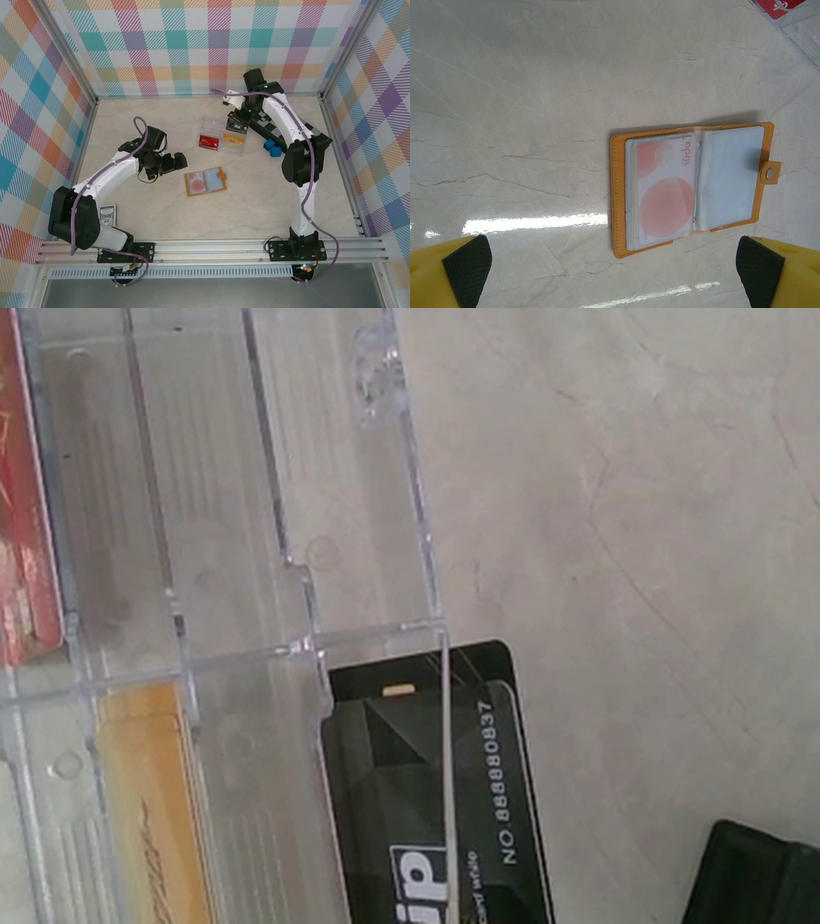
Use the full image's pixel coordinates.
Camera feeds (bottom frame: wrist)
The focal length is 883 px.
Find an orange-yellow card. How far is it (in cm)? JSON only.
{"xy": [160, 850], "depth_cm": 23.4}
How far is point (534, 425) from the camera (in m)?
0.258
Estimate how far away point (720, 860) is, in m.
0.256
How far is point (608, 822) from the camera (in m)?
0.257
